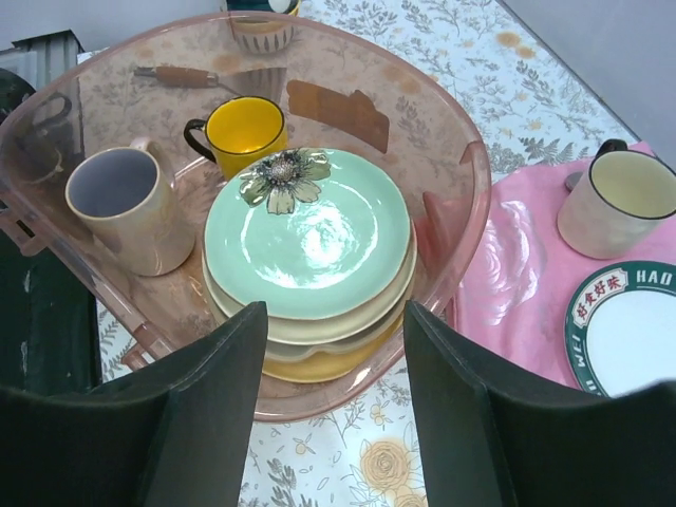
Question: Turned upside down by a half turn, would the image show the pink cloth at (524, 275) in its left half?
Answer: yes

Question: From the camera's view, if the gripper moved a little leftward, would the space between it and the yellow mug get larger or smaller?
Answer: smaller

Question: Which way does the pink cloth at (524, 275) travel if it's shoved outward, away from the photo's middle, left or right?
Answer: right

